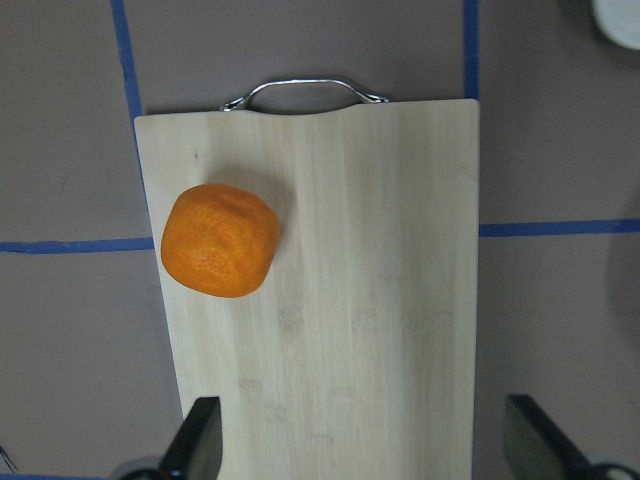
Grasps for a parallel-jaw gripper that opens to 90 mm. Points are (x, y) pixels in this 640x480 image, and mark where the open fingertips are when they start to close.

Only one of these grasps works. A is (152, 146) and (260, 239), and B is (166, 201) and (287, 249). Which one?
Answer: B

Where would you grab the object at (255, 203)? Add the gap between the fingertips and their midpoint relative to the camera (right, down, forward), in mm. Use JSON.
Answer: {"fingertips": [[169, 192], [275, 279]], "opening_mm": 90, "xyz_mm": [-69, -1, 311]}

